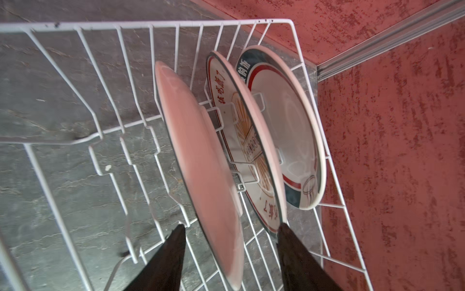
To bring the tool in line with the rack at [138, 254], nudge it left.
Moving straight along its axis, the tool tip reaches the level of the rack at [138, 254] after 0.07 meters.
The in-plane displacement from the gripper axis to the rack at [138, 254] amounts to 0.12 meters to the left and 0.13 meters down.
